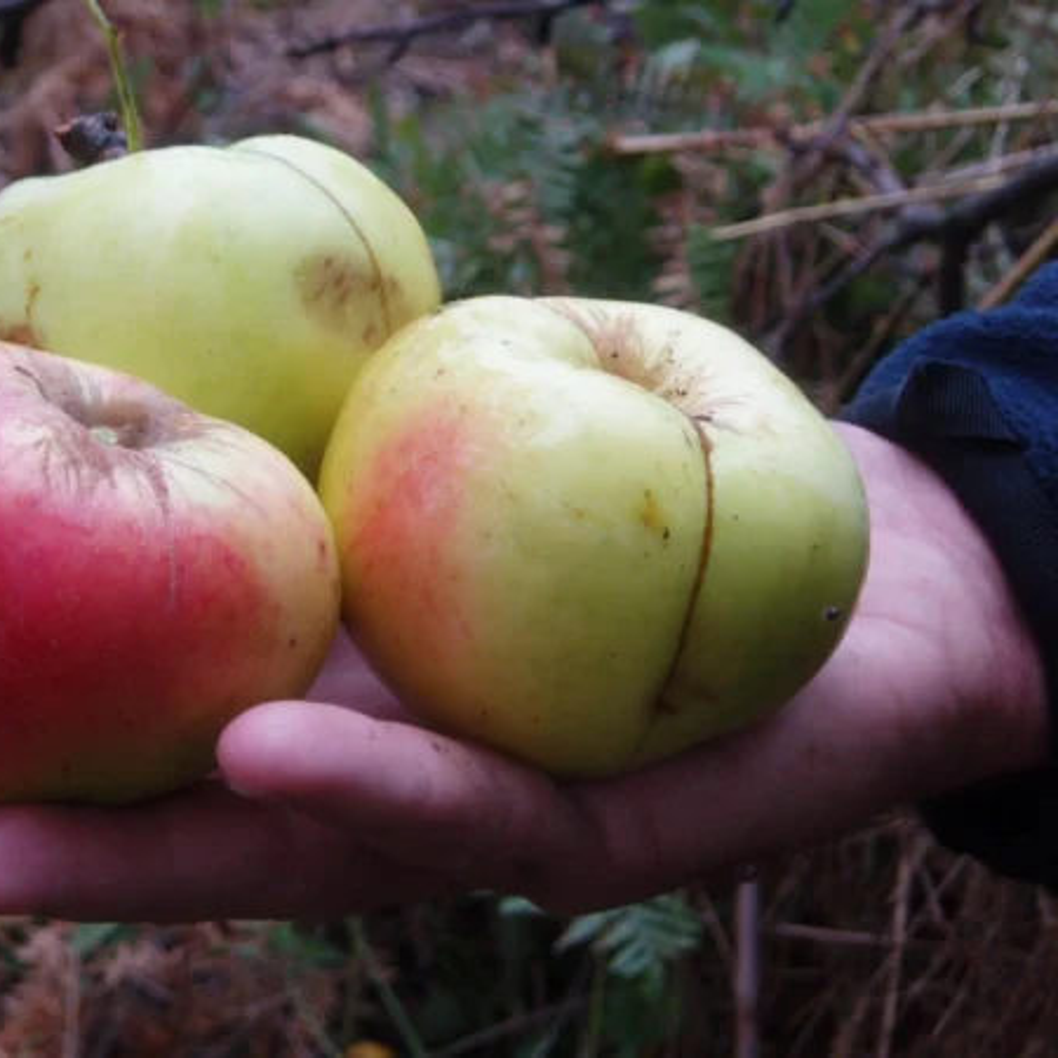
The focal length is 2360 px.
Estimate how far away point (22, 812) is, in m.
0.359
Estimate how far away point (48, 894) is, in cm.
35.6
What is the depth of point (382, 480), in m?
0.376
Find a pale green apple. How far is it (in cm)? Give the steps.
Location: (588, 527)
Endpoints: (325, 466), (856, 593)
Apparent span = sqrt((856 - 325)^2 + (593 - 466)^2) = 546 px
Physical span: about 8.5 cm
Distance = focal length * physical span / apparent span = 2360 * 8.5 / 546 = 36.7 cm
